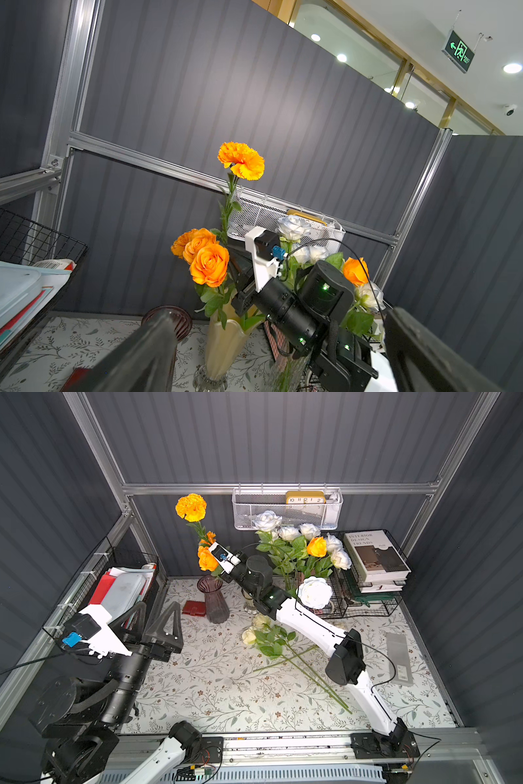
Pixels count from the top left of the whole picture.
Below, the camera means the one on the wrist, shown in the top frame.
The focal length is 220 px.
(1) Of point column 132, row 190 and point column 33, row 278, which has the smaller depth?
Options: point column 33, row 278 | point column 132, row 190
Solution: point column 33, row 278
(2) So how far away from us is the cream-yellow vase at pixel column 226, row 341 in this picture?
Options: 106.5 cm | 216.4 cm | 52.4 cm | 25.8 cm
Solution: 52.4 cm
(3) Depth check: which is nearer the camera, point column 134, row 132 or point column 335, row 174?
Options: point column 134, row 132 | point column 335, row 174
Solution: point column 134, row 132
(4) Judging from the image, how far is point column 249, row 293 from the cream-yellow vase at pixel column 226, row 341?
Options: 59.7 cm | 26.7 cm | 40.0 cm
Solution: 26.7 cm
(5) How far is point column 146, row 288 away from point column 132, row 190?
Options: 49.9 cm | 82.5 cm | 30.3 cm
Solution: 30.3 cm
